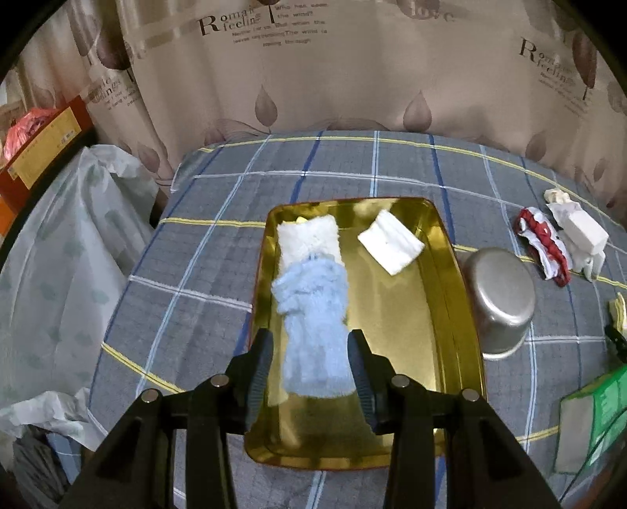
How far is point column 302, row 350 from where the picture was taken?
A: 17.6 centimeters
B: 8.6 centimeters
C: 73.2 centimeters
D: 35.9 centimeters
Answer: A: 17.6 centimeters
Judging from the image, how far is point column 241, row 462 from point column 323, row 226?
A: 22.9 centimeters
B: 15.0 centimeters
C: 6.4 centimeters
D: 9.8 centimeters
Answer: A: 22.9 centimeters
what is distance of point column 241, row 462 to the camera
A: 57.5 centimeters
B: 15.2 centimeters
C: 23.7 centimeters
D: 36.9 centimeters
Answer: B: 15.2 centimeters
